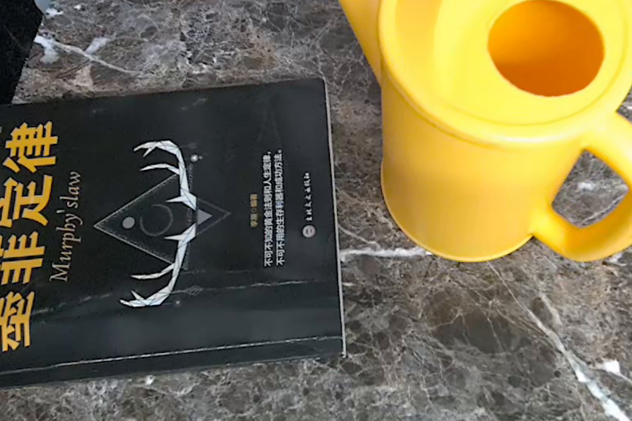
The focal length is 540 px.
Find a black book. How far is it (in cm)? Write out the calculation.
Location: (129, 247)
Edge pixels: (101, 98), (124, 375)
Size in pixels = sqrt((124 - 101)^2 + (375 - 98)^2) = 278 px
Actual size: about 14.6 cm
Distance = focal length * actual size / size in pixels = 540 * 14.6 / 278 = 28.4 cm
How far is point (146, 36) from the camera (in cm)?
33.9
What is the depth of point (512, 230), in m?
0.260
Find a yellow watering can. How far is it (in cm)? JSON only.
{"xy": [497, 30], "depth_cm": 19.8}
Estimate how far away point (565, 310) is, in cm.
27.7
